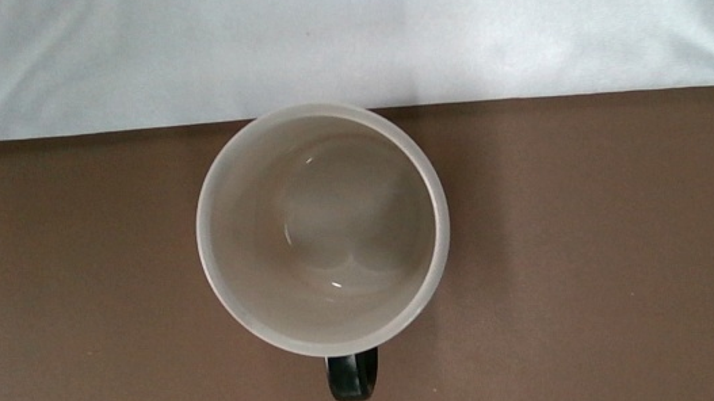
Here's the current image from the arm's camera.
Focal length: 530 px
Q1. What depth would a depth sensor at the camera report for the white mug located at (323, 225)? No need to be exact.
A1. 28cm

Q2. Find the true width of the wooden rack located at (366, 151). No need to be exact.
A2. No wooden rack in view

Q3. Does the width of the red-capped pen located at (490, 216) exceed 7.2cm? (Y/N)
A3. No red-capped pen in this image

